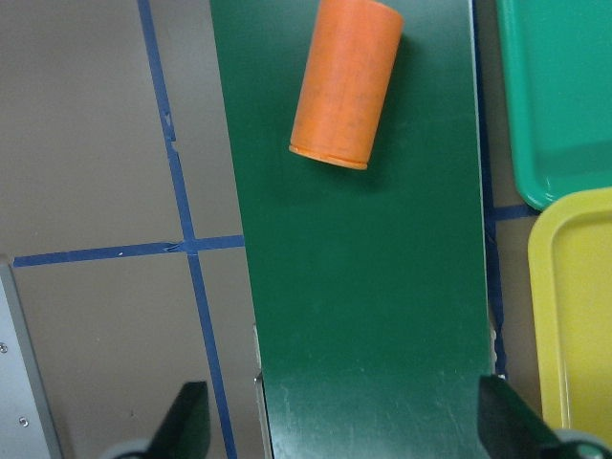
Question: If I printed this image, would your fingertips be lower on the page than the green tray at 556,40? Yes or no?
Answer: Yes.

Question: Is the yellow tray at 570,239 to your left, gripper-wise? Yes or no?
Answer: no

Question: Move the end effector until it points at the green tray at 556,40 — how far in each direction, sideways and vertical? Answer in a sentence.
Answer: The planar move that aligns the end effector with the green tray at 556,40 is 15.3 cm right and 17.2 cm up.

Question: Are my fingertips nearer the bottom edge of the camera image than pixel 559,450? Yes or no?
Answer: No.

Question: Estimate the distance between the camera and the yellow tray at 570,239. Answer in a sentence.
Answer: In camera coordinates, the yellow tray at 570,239 has a depth of 31.6 cm.

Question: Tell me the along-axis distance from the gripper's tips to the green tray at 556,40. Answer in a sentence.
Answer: Ignoring sideways offset, the green tray at 556,40 is ahead of the fingertips along the approach axis by 14.8 cm.

